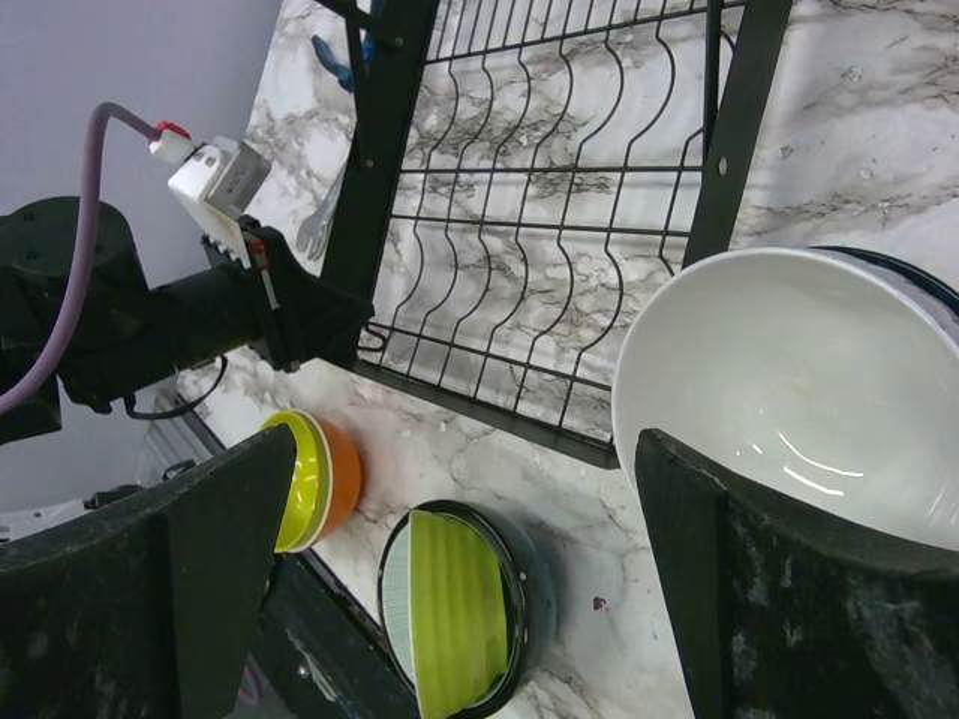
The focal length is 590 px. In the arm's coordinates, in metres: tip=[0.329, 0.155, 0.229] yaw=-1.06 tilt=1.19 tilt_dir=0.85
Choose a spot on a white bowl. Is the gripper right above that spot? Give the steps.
White bowl: at (800, 366)
Going straight down, the gripper lands at: (739, 456)
Gap right in the image ≈ 0.051 m
Gap up in the image ≈ 0.031 m
Image right, in the arm's axes = (cos(yaw), sin(yaw)) = (cos(-1.06), sin(-1.06)) = (0.489, -0.872)
Image up, in the arm's axes = (-sin(yaw), cos(yaw)) = (0.872, 0.489)
Move = gap right × image right + gap up × image up = 0.051 × (0.489, -0.872) + 0.031 × (0.872, 0.489) = (0.052, -0.029) m
Goal = tip + move = (0.329, 0.155) + (0.052, -0.029) = (0.381, 0.126) m
Length of the move = √(0.052² + (-0.029)²) = 0.060 m
Lined up (within 0.02 m)? 0.060 ≥ 0.02, so no
